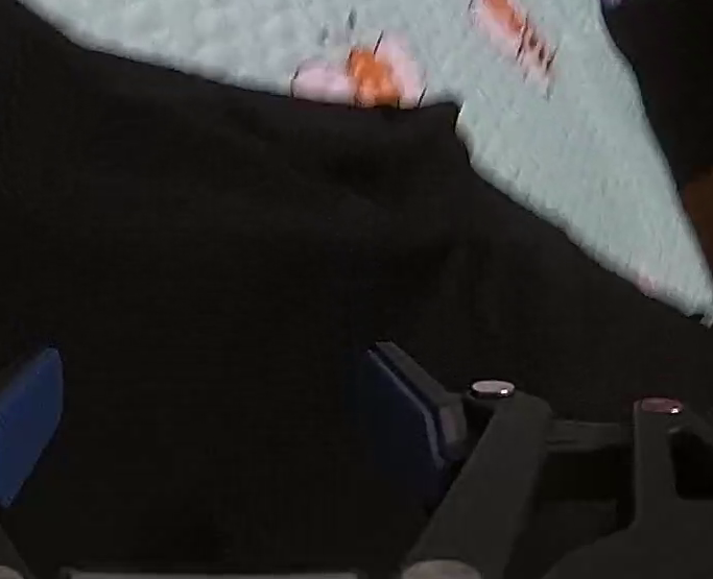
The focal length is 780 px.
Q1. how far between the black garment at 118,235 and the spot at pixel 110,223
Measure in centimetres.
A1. It's about 0.4 centimeters.

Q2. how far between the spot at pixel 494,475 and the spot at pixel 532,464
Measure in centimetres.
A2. It's about 0.6 centimeters.

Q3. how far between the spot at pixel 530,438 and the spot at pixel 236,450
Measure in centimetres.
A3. It's about 13.0 centimeters.

